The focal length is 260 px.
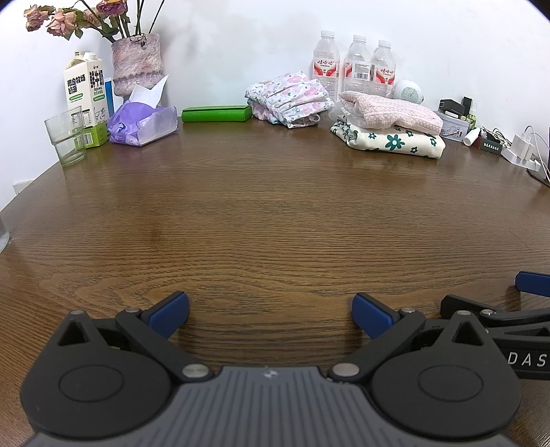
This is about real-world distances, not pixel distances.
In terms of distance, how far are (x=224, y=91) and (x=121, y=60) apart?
0.290 metres

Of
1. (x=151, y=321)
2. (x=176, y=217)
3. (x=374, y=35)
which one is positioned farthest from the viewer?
(x=374, y=35)

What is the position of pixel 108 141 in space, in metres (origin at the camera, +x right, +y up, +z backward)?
(-0.370, 0.205, -0.472)

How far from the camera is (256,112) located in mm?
541

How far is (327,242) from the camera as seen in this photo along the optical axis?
0.686 feet

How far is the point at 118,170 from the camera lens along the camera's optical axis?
0.334 m

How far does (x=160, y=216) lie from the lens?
0.235m

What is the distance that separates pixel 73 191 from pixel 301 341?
362mm

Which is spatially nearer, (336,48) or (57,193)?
(57,193)

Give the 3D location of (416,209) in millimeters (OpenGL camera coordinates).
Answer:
(160, 25, -255)

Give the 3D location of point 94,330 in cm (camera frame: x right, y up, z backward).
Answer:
(-5.7, -3.2, -6.3)

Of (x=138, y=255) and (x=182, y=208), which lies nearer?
(x=138, y=255)

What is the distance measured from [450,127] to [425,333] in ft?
2.355

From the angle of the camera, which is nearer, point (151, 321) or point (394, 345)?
point (394, 345)

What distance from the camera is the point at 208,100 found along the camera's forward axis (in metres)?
0.618

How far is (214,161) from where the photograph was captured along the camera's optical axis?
1.122ft

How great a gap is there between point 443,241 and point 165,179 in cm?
32.3

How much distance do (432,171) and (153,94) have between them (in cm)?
52.7

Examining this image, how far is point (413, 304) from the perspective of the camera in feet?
0.512

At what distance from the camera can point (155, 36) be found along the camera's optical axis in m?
0.439

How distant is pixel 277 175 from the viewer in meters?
0.305

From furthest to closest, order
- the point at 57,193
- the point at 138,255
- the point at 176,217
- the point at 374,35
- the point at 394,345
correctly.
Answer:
the point at 374,35, the point at 57,193, the point at 176,217, the point at 138,255, the point at 394,345

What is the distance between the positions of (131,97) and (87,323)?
0.536 m
